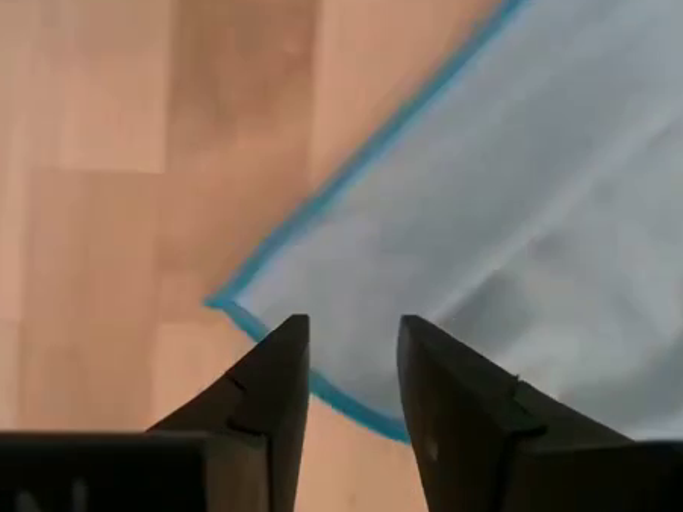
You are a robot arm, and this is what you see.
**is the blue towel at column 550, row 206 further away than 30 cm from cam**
No

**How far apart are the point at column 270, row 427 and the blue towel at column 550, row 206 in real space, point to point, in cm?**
I'd say 11.7 cm.

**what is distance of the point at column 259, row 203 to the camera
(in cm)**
The depth is 15.2 cm.

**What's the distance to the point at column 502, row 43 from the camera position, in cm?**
14.6 cm.

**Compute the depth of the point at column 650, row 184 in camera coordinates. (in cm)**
14.4 cm from the camera.

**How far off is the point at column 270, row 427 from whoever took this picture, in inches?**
2.3 in.

